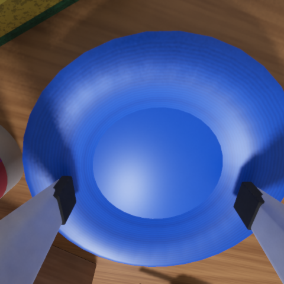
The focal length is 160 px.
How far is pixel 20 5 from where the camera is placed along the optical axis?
0.062 meters

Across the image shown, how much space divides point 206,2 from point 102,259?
7.86 inches

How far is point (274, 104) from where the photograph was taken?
0.077 meters

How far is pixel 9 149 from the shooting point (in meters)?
0.100

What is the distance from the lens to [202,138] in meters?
0.099

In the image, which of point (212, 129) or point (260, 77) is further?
point (212, 129)

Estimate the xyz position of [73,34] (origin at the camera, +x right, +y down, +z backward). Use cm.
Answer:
(-3.4, -5.3, -8.2)

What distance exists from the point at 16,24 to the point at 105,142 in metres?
0.067

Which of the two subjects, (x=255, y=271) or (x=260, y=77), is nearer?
(x=260, y=77)

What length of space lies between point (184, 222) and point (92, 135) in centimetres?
9.3

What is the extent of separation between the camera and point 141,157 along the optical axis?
10.4 cm

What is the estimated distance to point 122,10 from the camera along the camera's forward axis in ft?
0.256

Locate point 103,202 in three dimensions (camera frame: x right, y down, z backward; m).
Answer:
(-0.028, 0.043, -0.117)

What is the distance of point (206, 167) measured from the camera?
0.107 metres

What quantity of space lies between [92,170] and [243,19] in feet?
0.383

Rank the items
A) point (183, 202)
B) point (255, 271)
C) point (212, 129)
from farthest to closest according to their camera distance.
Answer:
point (255, 271)
point (183, 202)
point (212, 129)

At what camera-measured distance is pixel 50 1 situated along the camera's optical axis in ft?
0.222

